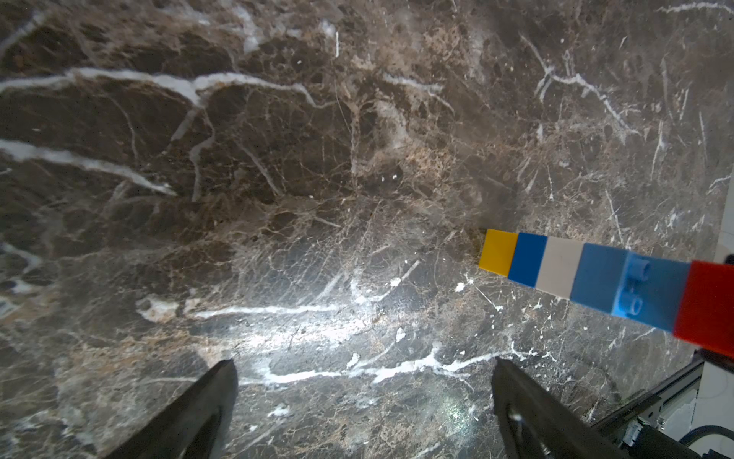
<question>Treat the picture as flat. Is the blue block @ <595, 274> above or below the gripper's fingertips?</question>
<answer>The blue block @ <595, 274> appears above the gripper's fingertips in the picture.</answer>
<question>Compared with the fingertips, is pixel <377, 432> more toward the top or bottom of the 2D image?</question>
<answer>Pixel <377, 432> is nearer the bottom of the 2D image than the fingertips.</answer>
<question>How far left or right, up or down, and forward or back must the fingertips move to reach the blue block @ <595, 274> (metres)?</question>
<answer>To get to the blue block @ <595, 274>: 0.123 metres right, 0.007 metres up and 0.049 metres forward.</answer>
